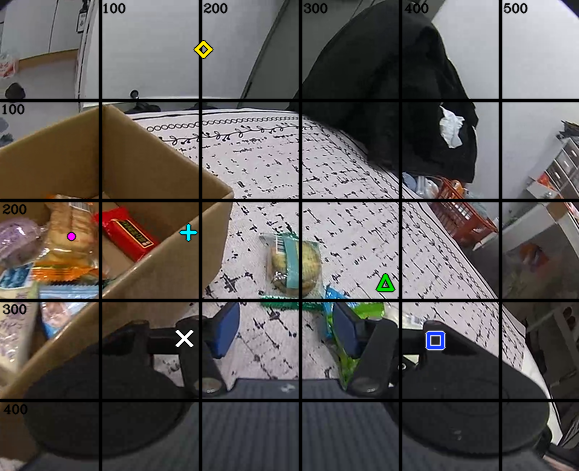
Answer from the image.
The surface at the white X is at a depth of 8 cm.
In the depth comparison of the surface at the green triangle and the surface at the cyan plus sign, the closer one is the surface at the cyan plus sign.
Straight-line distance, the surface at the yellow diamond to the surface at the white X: 135 cm.
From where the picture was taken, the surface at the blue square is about 8 cm away.
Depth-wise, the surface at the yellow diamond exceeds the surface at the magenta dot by 86 cm.
